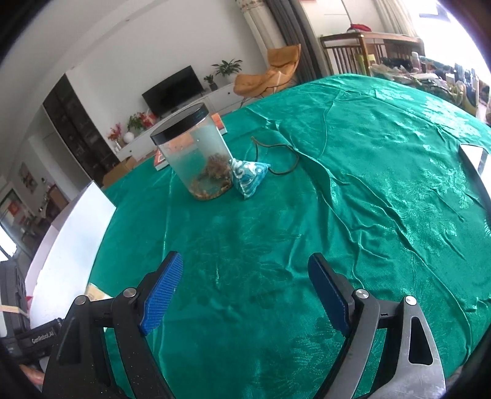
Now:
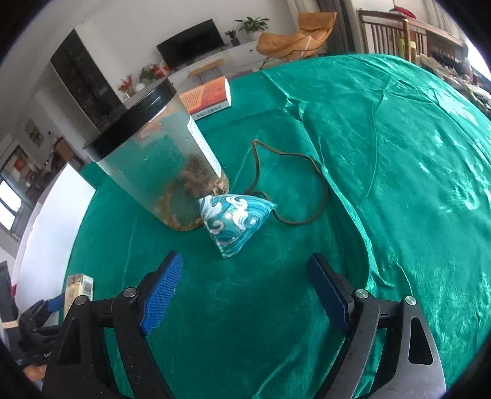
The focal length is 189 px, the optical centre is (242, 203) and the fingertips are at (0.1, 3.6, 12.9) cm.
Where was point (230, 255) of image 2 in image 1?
[249, 195]
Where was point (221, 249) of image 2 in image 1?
[243, 190]
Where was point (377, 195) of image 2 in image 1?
[329, 152]
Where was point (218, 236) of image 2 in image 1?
[241, 179]
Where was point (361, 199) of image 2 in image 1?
[319, 156]
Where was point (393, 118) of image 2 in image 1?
[338, 114]
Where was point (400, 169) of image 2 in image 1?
[343, 138]
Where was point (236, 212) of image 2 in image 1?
[250, 165]
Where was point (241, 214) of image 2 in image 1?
[253, 166]
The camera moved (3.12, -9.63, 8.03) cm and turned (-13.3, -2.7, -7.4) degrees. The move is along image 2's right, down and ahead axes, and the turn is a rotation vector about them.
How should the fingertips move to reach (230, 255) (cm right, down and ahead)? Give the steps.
Match in image 1: (249, 195)
Lens distortion: small
Without the rotation = (249, 195) rotated by (13.3, 2.7, 7.4) degrees = (262, 151)
Shift in y = 151 - 255 = -104 px
Pixels from centre = 151 - 203 = -52 px
Depth = (focal length * move down - pixels from centre * move ahead) / shift = (189 * (-9.63) - (-52) * 8.03) / (-104) = (-1820.07 - (-417.56)) / (-104) = -1402.51 / (-104) = 13.5 cm
Right of the camera = (x - centre x) * depth / focal length = (230 - 242) * 13.5 / 189 = -0.9 cm
Down from the camera = (y - centre y) * depth / focal length = (255 - 203) * 13.5 / 189 = 3.7 cm
From the fingertips = (right, down, depth) - fingertips = (-0.9, 3.7, 13.5) - (0.1, 3.6, 12.9) = (-1.0, 0.1, 0.6) cm
If I closed now, would that point be between the fingertips? maybe
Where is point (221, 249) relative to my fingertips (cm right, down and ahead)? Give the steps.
Match in image 1: (243, 190)
Lens distortion: small
Without the rotation = (243, 190) rotated by (13.3, 2.7, 7.4) degrees = (257, 145)
Shift in y = 145 - 249 = -104 px
Pixels from centre = 145 - 203 = -58 px
Depth = (focal length * move down - pixels from centre * move ahead) / shift = (189 * (-9.63) - (-58) * 8.03) / (-104) = (-1820.07 - (-465.74)) / (-104) = -1354.33 / (-104) = 13.0 cm
Right of the camera = (x - centre x) * depth / focal length = (221 - 242) * 13.0 / 189 = -1.4 cm
Down from the camera = (y - centre y) * depth / focal length = (249 - 203) * 13.0 / 189 = 3.2 cm
From the fingertips = (right, down, depth) - fingertips = (-1.4, 3.2, 13.0) - (0.1, 3.6, 12.9) = (-1.5, -0.4, 0.1) cm
If I closed now, would that point be between the fingertips? yes
